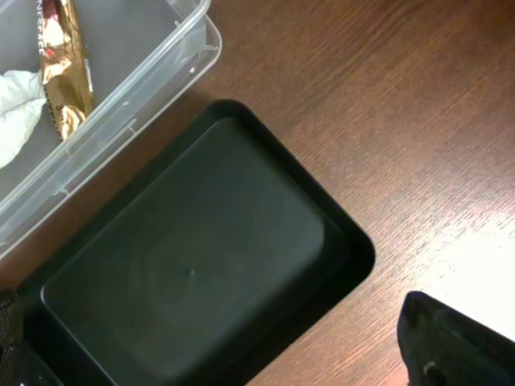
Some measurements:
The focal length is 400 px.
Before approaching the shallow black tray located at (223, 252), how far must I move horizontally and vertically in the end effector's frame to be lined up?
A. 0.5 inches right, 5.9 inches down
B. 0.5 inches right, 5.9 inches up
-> A.
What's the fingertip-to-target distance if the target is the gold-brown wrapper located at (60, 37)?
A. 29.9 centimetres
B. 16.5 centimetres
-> A.
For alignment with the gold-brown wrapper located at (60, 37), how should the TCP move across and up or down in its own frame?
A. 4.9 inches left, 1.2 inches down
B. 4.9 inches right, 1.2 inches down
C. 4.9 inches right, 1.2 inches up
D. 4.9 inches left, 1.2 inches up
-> D.
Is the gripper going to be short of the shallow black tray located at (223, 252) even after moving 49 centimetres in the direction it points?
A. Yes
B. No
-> B.
